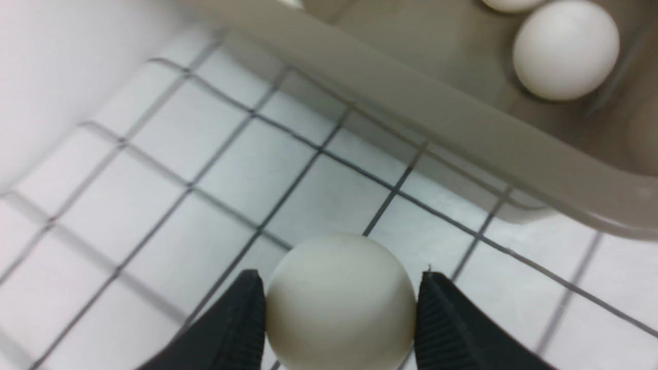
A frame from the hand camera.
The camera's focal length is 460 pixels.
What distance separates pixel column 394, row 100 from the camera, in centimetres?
10.7
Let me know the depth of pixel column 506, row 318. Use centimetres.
17.4
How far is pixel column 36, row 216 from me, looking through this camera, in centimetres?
20.7
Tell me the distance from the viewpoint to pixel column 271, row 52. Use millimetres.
119
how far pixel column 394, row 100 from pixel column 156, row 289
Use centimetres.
13.4
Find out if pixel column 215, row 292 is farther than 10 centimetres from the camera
yes
